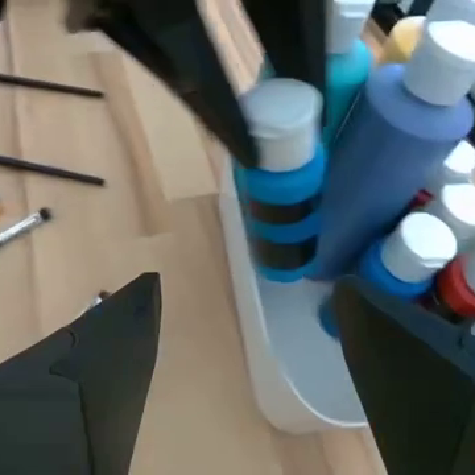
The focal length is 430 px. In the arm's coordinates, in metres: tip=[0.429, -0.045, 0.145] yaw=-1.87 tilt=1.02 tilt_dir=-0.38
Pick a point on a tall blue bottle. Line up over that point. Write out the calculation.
Tall blue bottle: at (409, 120)
Going straight down, the gripper lands at: (197, 445)
Offset right in the picture ≈ 0.073 m
Offset up in the picture ≈ 0.097 m
Picture right, in the arm's axes = (cos(yaw), sin(yaw)) = (cos(-1.87), sin(-1.87)) = (-0.295, -0.956)
Picture up, in the arm's axes = (-sin(yaw), cos(yaw)) = (0.956, -0.295)
Move = offset right * picture right + offset up * picture up = 0.073 * (-0.295, -0.956) + 0.097 * (0.956, -0.295) = (0.071, -0.098) m
New position = tip + move = (0.429, -0.045) + (0.071, -0.098) = (0.500, -0.143) m
Distance to move = sqrt(0.071^2 + (-0.098)^2) = 0.121 m
Lined up to begin with (within 0.02 m)? 0.121 >= 0.02, so no
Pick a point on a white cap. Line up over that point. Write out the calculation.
White cap: at (453, 54)
Going straight down, the gripper lands at: (197, 445)
Offset right in the picture ≈ 0.078 m
Offset up in the picture ≈ 0.101 m
Picture right, in the arm's axes = (cos(yaw), sin(yaw)) = (cos(-1.87), sin(-1.87)) = (-0.295, -0.956)
Picture up, in the arm's axes = (-sin(yaw), cos(yaw)) = (0.956, -0.295)
Move = offset right * picture right + offset up * picture up = 0.078 * (-0.295, -0.956) + 0.101 * (0.956, -0.295) = (0.074, -0.104) m
New position = tip + move = (0.429, -0.045) + (0.074, -0.104) = (0.503, -0.149) m
Distance to move = sqrt(0.074^2 + (-0.104)^2) = 0.128 m
Lined up to begin with (within 0.02 m)? 0.128 >= 0.02, so no
